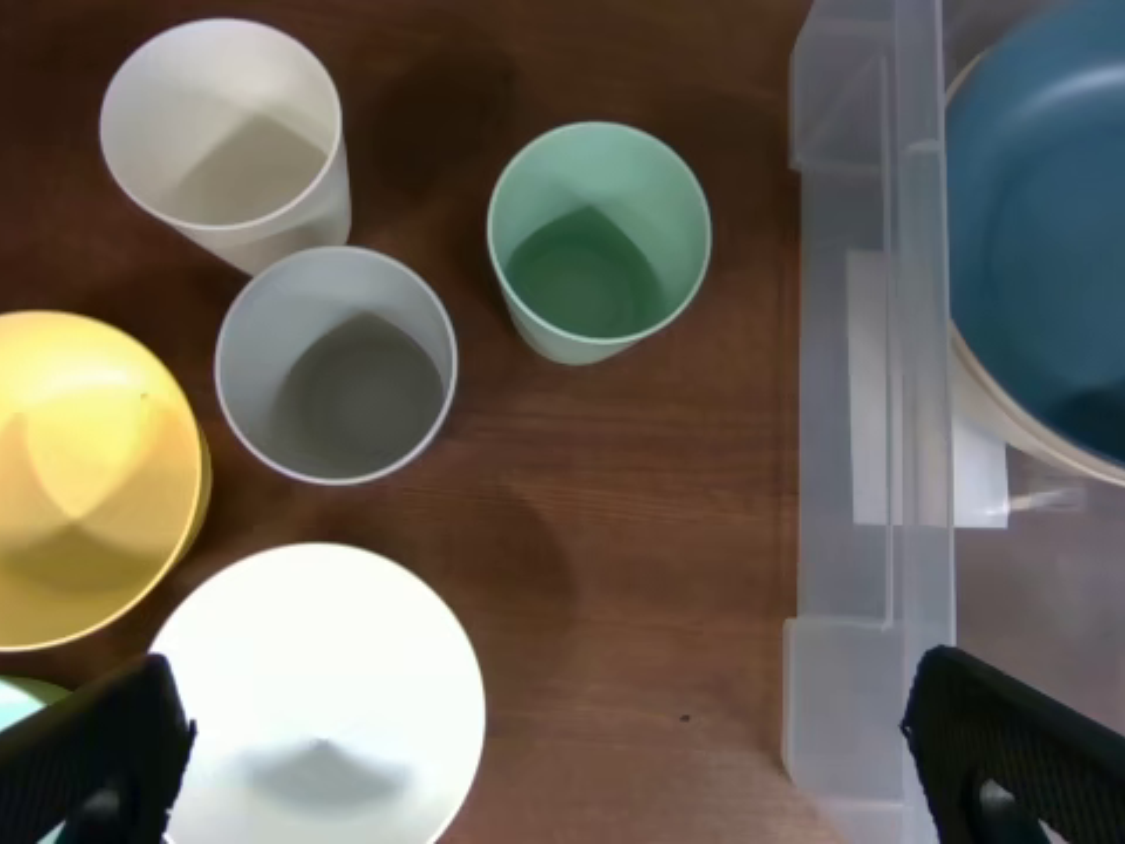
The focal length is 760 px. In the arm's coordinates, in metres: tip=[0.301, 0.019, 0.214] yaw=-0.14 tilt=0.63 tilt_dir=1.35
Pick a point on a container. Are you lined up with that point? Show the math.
Container: pixel (1119, 570)
Spot straight below the gripper: (515, 598)
Error right in the image ≈ 0.271 m
Error up in the image ≈ 0.014 m
Image right, in the arm's axes = (cos(yaw), sin(yaw)) = (cos(-0.14), sin(-0.14)) = (0.990, -0.140)
Image up, in the arm's axes = (-sin(yaw), cos(yaw)) = (0.140, 0.990)
Move = error right * image right + error up * image up = 0.271 * (0.990, -0.140) + 0.014 * (0.140, 0.990) = (0.270, -0.024) m
New position = tip + move = (0.301, 0.019) + (0.270, -0.024) = (0.571, -0.005) m
Distance to move = sqrt(0.270^2 + (-0.024)^2) = 0.271 m
Lined up (within 0.02 m)? 0.271 >= 0.02, so no
